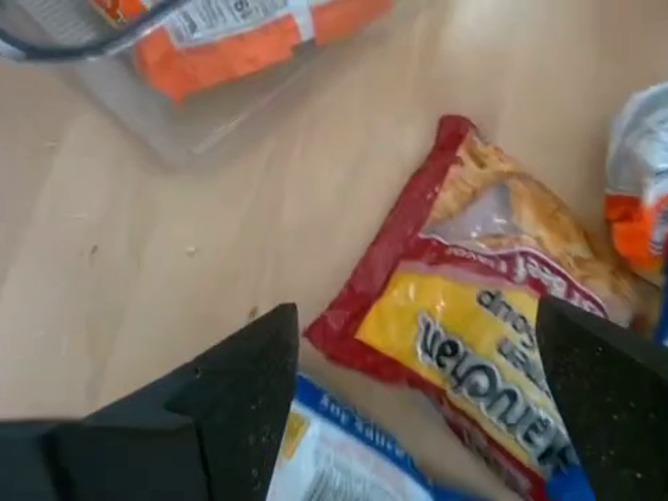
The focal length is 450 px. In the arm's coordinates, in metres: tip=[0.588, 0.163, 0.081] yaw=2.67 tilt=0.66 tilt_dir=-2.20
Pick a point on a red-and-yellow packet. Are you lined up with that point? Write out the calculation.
Red-and-yellow packet: at (484, 313)
Spot straight below the gripper: (384, 346)
Offset right in the picture ≈ 0.034 m
Offset up in the picture ≈ 0.011 m
Picture right, in the arm's axes = (cos(yaw), sin(yaw)) = (cos(2.67), sin(2.67)) = (-0.891, 0.454)
Picture up, in the arm's axes = (-sin(yaw), cos(yaw)) = (-0.454, -0.891)
Move = offset right · picture right + offset up · picture up = 0.034 · (-0.891, 0.454) + 0.011 · (-0.454, -0.891) = (-0.035, 0.006) m
Target = tip + move = (0.588, 0.163) + (-0.035, 0.006) = (0.553, 0.169) m
Length of the move = √((-0.035)² + 0.006²) = 0.036 m
Lined up (within 0.02 m)? 0.036 ≥ 0.02, so no
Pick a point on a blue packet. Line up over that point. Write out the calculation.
Blue packet: at (347, 459)
Spot straight below the gripper: (384, 346)
Offset right in the picture ≈ -0.012 m
Offset up in the picture ≈ -0.038 m
Picture right, in the arm's axes = (cos(yaw), sin(yaw)) = (cos(2.67), sin(2.67)) = (-0.891, 0.454)
Picture up, in the arm's axes = (-sin(yaw), cos(yaw)) = (-0.454, -0.891)
Move = offset right · picture right + offset up · picture up = -0.012 · (-0.891, 0.454) + (-0.038) · (-0.454, -0.891) = (0.028, 0.028) m
Target = tip + move = (0.588, 0.163) + (0.028, 0.028) = (0.616, 0.191) m
Length of the move = √(0.028² + 0.028²) = 0.040 m
Lined up before moving (within 0.02 m)? 0.040 ≥ 0.02, so no
